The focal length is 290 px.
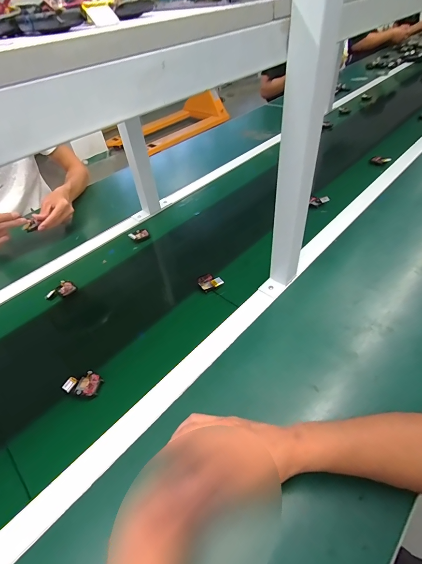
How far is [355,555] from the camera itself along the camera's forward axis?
304mm

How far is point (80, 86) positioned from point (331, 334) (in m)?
0.469

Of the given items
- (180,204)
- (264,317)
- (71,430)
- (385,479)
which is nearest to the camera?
(385,479)

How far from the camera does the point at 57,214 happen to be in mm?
712

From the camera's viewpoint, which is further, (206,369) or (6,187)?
(6,187)

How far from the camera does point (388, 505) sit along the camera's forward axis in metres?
0.322

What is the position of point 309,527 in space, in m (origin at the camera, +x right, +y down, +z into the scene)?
(0.109, 0.273, 0.320)

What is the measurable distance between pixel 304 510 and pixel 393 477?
0.104m

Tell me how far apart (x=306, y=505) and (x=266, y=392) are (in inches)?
5.43

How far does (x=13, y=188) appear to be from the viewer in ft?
2.827

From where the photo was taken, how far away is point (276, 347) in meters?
0.483

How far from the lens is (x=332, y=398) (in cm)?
41.5

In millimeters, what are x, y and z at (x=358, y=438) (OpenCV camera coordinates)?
(163, 172, 317)

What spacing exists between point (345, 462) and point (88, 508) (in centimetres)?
31.2

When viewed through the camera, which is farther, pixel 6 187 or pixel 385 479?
pixel 6 187

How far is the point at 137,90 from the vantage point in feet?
0.750

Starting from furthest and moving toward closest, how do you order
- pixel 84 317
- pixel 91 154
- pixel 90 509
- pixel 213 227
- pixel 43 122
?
pixel 91 154 → pixel 84 317 → pixel 213 227 → pixel 90 509 → pixel 43 122

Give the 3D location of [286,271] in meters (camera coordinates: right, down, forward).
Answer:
(0.143, -0.021, 0.549)

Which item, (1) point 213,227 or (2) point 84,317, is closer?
(1) point 213,227

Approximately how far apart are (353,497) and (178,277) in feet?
2.208

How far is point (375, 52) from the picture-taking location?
5.635 ft

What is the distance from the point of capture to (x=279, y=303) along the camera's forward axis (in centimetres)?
53.7

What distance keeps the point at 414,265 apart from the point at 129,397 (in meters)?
0.604
